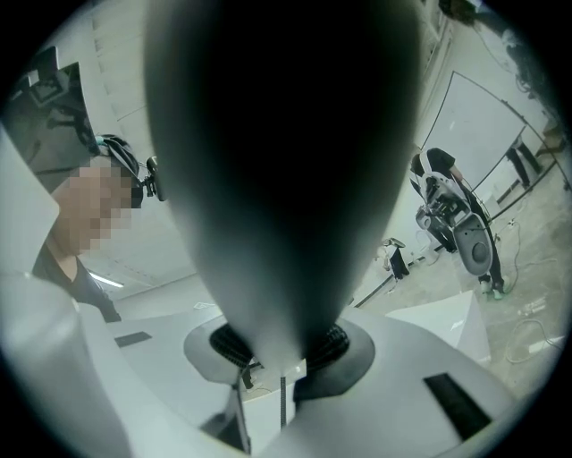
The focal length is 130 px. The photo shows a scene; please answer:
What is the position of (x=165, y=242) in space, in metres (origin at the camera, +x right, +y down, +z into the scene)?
(-2.152, 0.227, 1.991)

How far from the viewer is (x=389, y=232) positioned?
11.314ft

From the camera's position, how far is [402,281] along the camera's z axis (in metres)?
2.533

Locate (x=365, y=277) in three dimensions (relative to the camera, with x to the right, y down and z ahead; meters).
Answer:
(2.364, 1.365, 3.425)

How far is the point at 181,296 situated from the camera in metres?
2.690

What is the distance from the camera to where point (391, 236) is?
11.159ft

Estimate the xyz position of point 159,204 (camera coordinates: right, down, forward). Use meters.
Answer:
(-1.672, -0.350, 1.417)

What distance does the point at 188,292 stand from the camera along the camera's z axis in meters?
2.784

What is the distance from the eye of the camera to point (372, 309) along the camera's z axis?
2.358 meters

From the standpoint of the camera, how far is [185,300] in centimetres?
266.5

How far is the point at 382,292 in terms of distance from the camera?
2.776 meters

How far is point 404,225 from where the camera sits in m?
2.939
